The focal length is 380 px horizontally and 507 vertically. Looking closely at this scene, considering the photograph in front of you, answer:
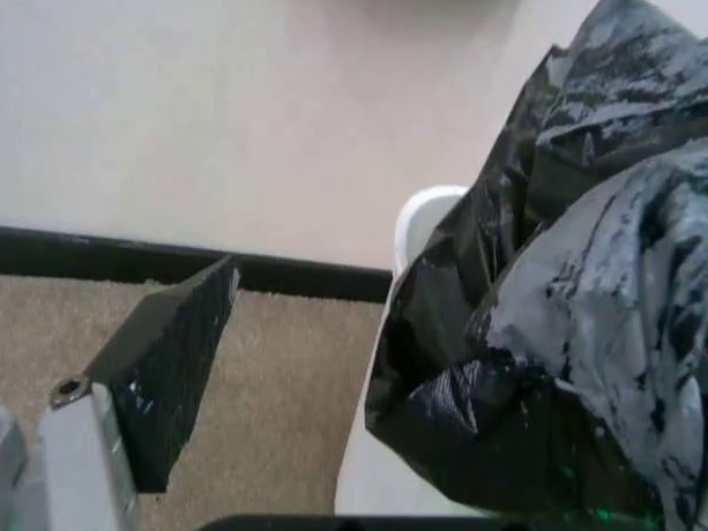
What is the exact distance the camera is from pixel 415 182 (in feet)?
1.86

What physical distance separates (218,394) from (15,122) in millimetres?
311

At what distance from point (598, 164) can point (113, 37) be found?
1.491ft

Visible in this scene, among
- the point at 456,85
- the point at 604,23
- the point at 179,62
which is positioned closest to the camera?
the point at 604,23

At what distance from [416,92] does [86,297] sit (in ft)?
1.56

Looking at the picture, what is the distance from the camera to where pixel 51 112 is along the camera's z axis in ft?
1.33

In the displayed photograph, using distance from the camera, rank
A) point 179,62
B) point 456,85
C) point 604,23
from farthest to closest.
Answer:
point 456,85
point 179,62
point 604,23

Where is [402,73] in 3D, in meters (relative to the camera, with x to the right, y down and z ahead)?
(0.063, -0.185, 0.481)

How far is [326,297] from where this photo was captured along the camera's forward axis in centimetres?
62.3

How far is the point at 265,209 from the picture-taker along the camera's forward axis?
1.732ft

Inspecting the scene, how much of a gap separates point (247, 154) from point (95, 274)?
0.24m

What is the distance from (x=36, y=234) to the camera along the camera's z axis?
460mm

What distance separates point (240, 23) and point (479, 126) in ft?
1.11

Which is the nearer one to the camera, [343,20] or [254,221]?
[343,20]

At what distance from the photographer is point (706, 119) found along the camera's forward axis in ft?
0.28

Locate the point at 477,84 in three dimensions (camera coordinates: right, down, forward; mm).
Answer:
(171, -186, 513)

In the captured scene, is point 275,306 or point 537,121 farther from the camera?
point 275,306

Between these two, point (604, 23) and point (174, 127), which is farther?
point (174, 127)

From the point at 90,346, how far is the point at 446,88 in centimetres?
51.0

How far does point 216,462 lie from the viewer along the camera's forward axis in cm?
40.8

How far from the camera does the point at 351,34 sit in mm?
443

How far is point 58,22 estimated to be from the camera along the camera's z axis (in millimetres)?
369

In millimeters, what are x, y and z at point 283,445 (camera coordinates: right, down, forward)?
(-84, 162, 448)
